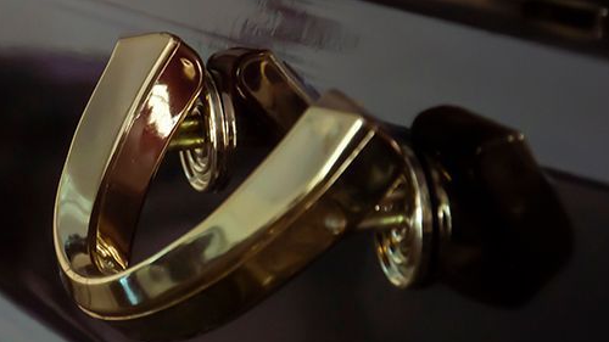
> camera to the gold hardware located at column 253, row 217 distance pls
71 cm
